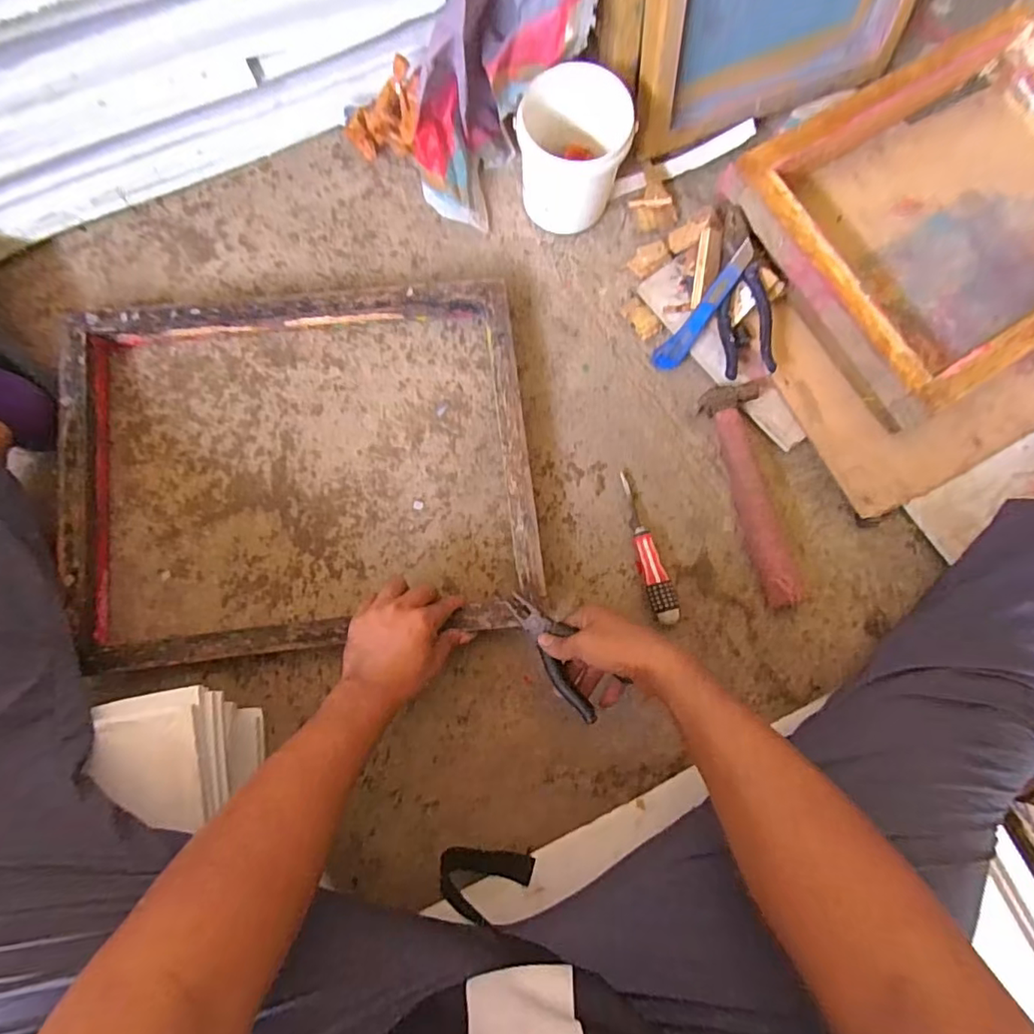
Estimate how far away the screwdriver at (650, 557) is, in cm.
64.3
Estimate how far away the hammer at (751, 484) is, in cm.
65.1
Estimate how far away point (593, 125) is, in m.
0.591
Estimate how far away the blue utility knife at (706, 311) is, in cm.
66.8
